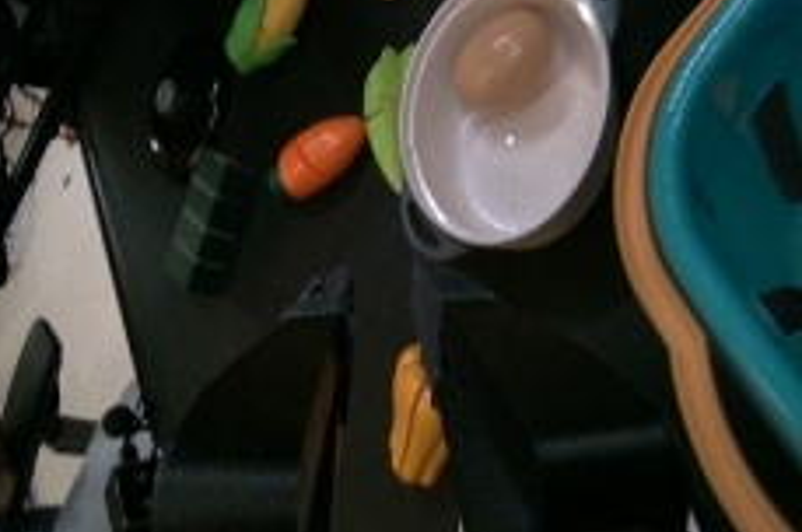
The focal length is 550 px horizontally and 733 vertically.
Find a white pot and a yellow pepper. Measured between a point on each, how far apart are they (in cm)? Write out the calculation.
White pot: at (436, 155), depth ≈ 34.2 cm
Yellow pepper: at (422, 421), depth ≈ 32.7 cm
Offset in the image plane ≈ 12.0 cm
Depth offset = 34.2 − 32.7 = 1.5 cm
Total distance = √(offset in the image plane² + depth offset²) = √(12.0² + 1.5²) = 12.1 cm
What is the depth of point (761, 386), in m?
0.153
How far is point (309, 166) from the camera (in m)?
0.413
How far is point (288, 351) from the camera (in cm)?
9.8
